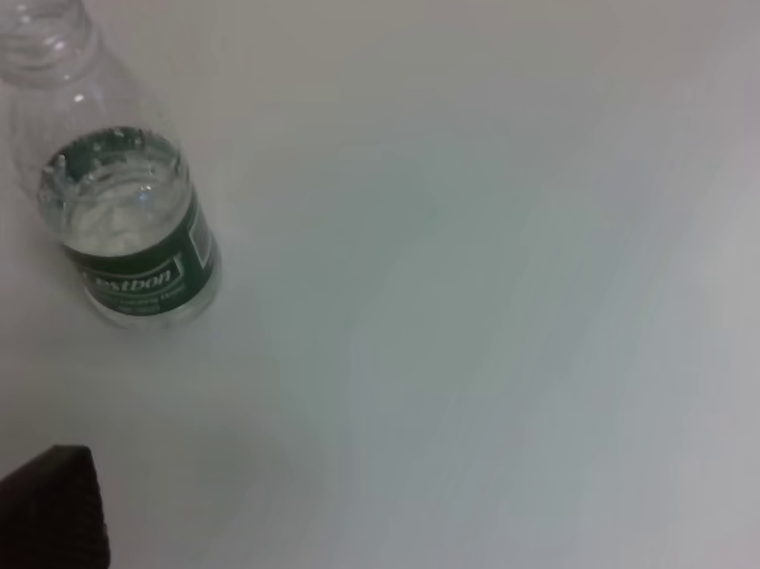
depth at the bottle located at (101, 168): 281 millimeters
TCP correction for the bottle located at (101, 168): left 115 millimeters, then up 13 millimeters
